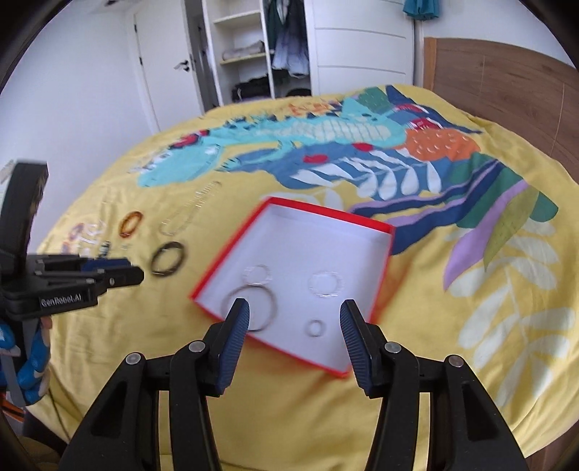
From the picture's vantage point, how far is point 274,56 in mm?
1127

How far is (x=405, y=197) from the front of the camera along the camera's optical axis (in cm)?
37.0

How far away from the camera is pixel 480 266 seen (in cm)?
24.0

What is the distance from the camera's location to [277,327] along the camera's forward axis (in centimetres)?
25.3

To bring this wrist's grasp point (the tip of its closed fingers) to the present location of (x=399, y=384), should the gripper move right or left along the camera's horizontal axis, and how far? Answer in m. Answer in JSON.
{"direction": "right", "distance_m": 0.032}

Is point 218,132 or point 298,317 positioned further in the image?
point 218,132

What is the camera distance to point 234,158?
0.562 meters

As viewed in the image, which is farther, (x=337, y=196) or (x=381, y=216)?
(x=337, y=196)

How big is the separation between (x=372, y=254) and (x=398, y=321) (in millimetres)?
111

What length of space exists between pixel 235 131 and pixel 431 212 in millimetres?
715

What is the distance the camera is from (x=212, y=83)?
1.528 m

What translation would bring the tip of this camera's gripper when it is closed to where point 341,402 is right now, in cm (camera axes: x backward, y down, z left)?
(-5.5, 12.1, -4.6)

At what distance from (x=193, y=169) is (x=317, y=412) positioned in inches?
24.83

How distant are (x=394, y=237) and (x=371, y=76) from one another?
4.811ft

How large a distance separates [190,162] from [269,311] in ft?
1.835

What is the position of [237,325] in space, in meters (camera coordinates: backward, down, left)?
(-0.095, 0.035, 0.026)

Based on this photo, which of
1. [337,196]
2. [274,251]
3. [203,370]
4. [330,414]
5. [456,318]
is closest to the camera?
[203,370]

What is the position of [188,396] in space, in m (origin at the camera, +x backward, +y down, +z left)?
(-0.050, 0.044, 0.031)

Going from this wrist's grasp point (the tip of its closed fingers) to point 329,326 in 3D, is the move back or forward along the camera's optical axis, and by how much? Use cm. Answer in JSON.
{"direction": "forward", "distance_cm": 11.7}

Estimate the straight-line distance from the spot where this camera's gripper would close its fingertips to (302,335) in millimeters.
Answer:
131

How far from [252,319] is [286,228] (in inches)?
6.18

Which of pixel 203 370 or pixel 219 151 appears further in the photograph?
pixel 219 151

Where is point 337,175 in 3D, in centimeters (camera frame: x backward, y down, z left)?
(-43.5, -14.6, -8.7)

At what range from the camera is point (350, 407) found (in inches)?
7.03

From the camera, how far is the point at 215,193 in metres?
0.453

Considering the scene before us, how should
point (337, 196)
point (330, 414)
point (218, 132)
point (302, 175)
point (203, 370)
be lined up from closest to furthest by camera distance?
1. point (203, 370)
2. point (330, 414)
3. point (337, 196)
4. point (302, 175)
5. point (218, 132)

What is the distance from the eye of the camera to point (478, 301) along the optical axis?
0.213 metres
